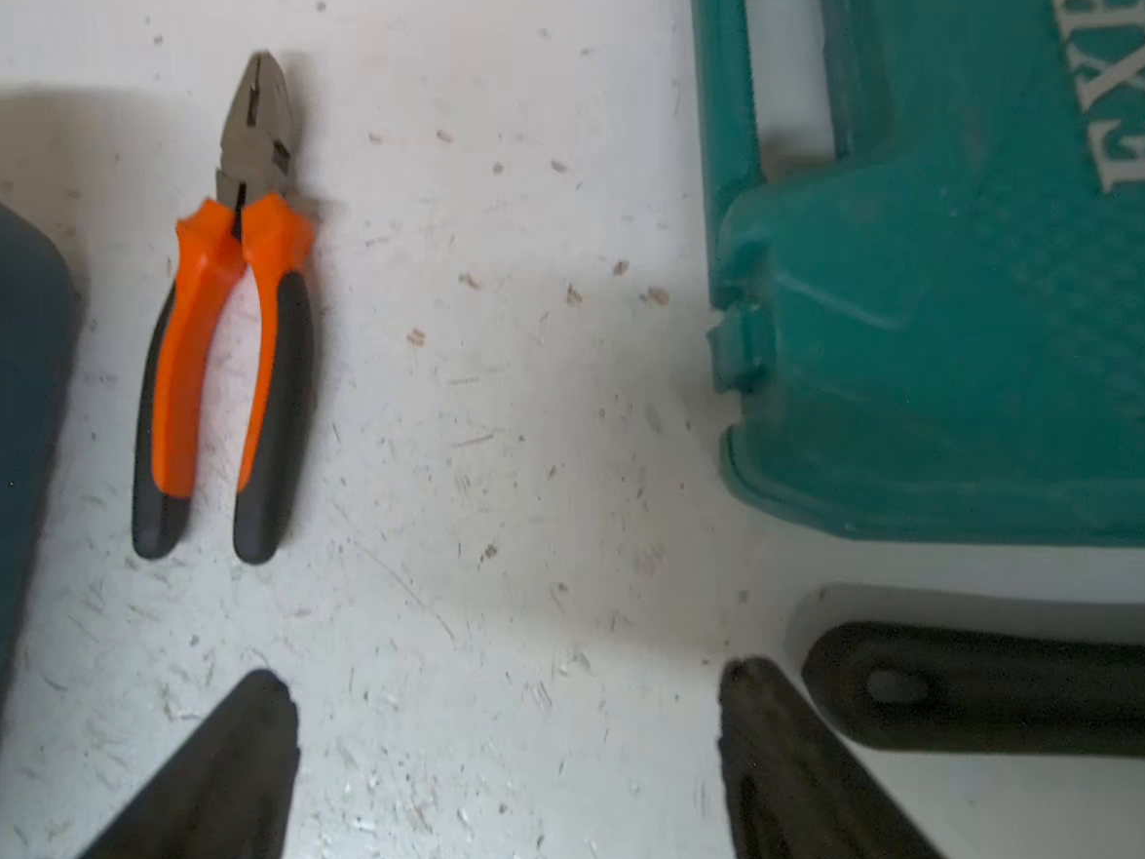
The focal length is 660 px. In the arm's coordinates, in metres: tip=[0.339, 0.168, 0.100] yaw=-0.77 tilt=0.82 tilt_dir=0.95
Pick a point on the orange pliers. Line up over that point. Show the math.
Orange pliers: pixel (244, 232)
Where the gripper would land: (565, 659)
Offset right in the image ≈ -0.099 m
Offset up in the image ≈ 0.117 m
Image right, in the arm's axes = (cos(yaw), sin(yaw)) = (cos(-0.77), sin(-0.77)) = (0.718, -0.696)
Image up, in the arm's axes = (-sin(yaw), cos(yaw)) = (0.696, 0.718)
Move = offset right · image right + offset up · image up = -0.099 · (0.718, -0.696) + 0.117 · (0.696, 0.718) = (0.010, 0.153) m
Goal = tip + move = (0.339, 0.168) + (0.010, 0.153) = (0.349, 0.321) m
Length of the move = √(0.010² + 0.153²) = 0.153 m
Already lined up (within 0.02 m)? 0.153 ≥ 0.02, so no
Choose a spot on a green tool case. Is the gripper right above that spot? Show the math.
Green tool case: pixel (1069, 326)
Where the gripper would land: (565, 659)
Offset right in the image ≈ 0.108 m
Offset up in the image ≈ 0.064 m
Image right, in the arm's axes = (cos(yaw), sin(yaw)) = (cos(-0.77), sin(-0.77)) = (0.718, -0.696)
Image up, in the arm's axes = (-sin(yaw), cos(yaw)) = (0.696, 0.718)
Move = offset right · image right + offset up · image up = 0.108 · (0.718, -0.696) + 0.064 · (0.696, 0.718) = (0.122, -0.029) m
Goal = tip + move = (0.339, 0.168) + (0.122, -0.029) = (0.461, 0.139) m
Length of the move = √(0.122² + (-0.029)²) = 0.125 m
Lined up (within 0.02 m)? 0.125 ≥ 0.02, so no
